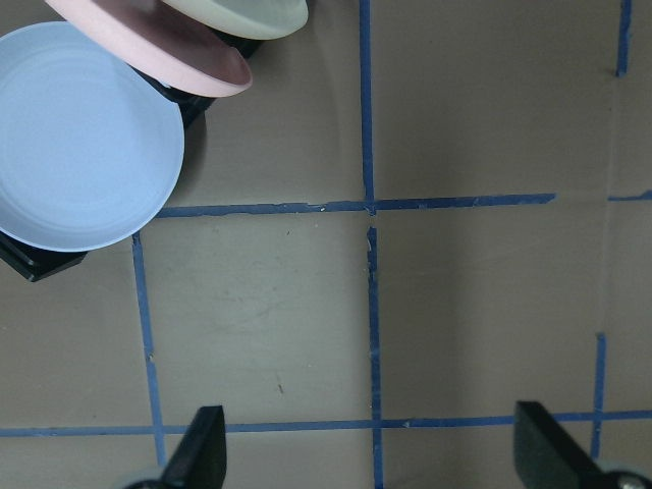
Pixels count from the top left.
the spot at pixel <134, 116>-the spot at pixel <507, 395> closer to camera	the spot at pixel <134, 116>
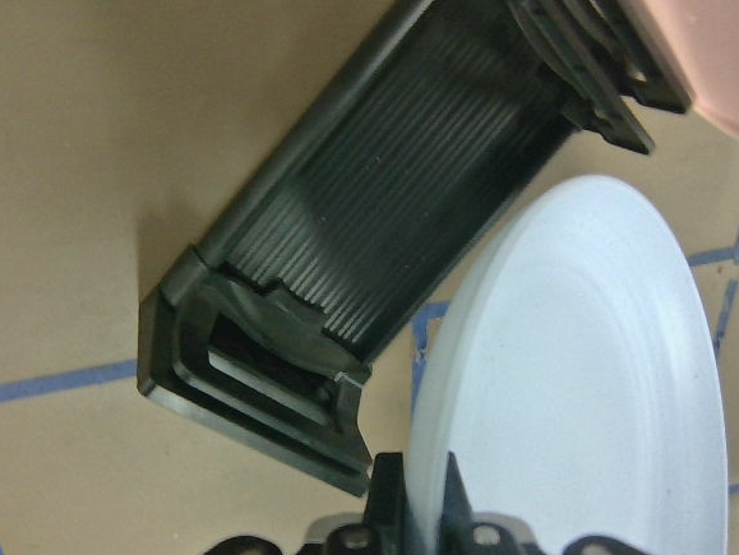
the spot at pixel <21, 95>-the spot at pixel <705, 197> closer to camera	the spot at pixel <21, 95>
